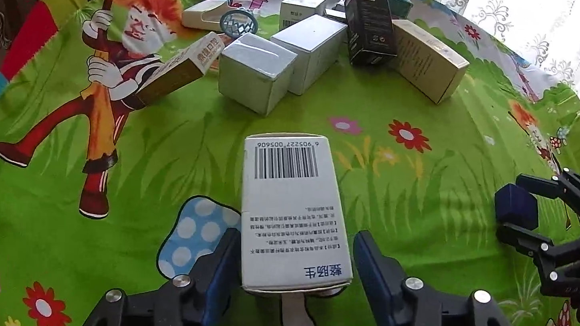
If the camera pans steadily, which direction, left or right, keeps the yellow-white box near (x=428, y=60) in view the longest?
right
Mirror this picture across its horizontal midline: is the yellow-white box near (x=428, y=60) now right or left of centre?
right
